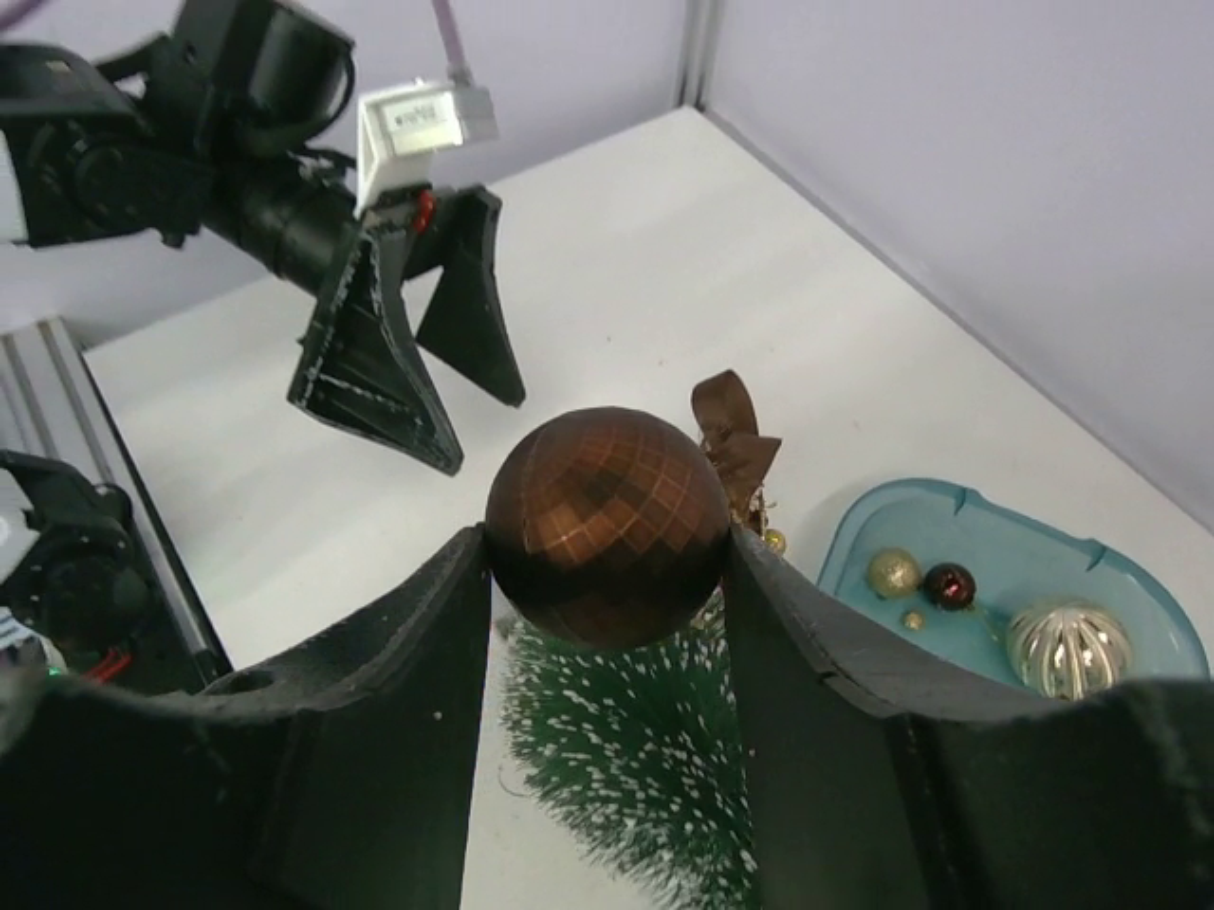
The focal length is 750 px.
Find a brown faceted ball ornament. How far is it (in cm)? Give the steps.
Position in the image: (609, 510)
Edge pixels: (586, 645), (626, 409)
Apparent size = √((626 − 586)² + (645 − 409)²) = 239 px
True size ≈ 4.6 cm
Depth = focal length × true size / apparent size = 750 × 4.6 / 239 = 14.4 cm
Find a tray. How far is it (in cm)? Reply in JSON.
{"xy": [1021, 560], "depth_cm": 54.3}
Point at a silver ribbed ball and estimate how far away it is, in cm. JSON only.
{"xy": [1068, 649], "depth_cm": 49.3}
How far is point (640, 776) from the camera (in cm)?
16.9
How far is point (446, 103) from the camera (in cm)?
31.7
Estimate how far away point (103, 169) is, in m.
0.302
